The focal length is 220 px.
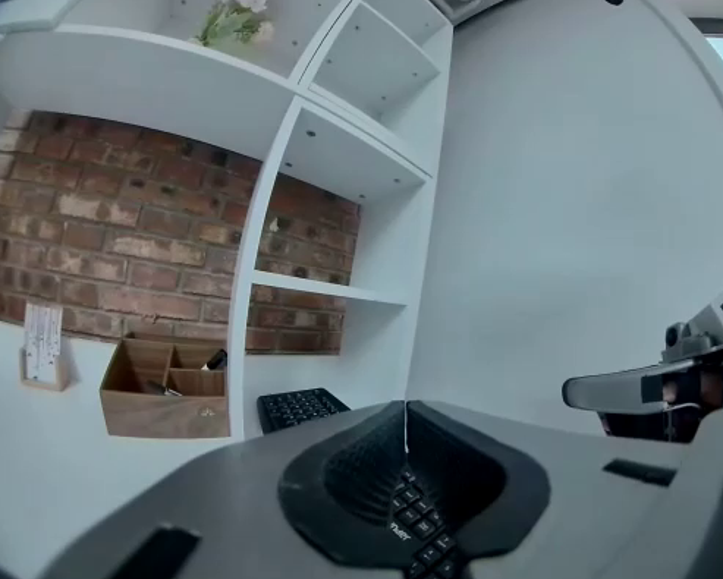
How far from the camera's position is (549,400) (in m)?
0.38

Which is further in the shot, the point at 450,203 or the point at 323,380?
the point at 450,203

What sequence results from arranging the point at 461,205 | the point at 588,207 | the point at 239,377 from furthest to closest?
the point at 461,205 > the point at 588,207 > the point at 239,377

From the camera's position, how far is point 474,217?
65.4 centimetres

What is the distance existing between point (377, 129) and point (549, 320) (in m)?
0.57

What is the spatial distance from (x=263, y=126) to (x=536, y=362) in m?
0.78

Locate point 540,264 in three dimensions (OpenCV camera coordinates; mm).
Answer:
(461, -69, 461)

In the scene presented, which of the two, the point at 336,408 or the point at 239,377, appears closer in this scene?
the point at 239,377

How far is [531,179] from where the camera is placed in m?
0.50

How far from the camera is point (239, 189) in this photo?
50.9 centimetres

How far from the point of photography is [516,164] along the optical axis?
1.775 ft

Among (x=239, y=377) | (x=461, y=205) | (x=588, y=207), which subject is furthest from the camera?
(x=461, y=205)

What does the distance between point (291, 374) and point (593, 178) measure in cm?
92.3

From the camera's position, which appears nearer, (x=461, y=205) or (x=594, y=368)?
(x=594, y=368)

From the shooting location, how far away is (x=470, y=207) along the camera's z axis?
675mm

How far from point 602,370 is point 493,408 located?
0.991 feet

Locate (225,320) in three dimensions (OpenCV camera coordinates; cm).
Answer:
(-33.5, 7.3, 51.3)

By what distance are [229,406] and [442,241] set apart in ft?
2.48

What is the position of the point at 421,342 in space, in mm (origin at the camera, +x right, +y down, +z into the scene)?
(213, 191, 760)

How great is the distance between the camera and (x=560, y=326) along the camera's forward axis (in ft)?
1.30

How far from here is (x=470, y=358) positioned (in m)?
0.59

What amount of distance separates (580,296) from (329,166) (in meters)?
0.64

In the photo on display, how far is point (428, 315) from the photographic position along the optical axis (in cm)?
75.4
